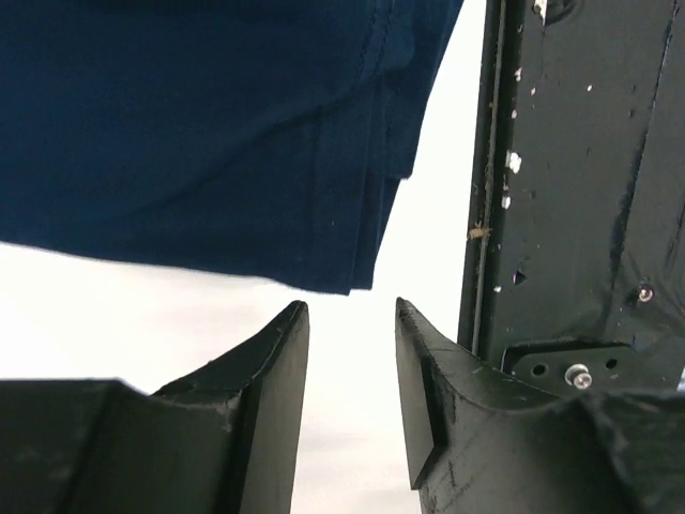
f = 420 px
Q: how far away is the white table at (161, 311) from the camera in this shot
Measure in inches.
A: Somewhere near 7.7 in.
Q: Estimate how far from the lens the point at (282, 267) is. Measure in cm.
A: That's 19.3 cm.
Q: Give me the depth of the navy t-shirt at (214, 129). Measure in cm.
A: The depth is 16.9 cm.
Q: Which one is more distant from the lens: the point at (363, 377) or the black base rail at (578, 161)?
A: The point at (363, 377) is further.
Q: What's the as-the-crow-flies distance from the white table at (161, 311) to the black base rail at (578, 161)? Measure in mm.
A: Roughly 205 mm in a straight line.
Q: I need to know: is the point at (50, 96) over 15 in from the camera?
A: no
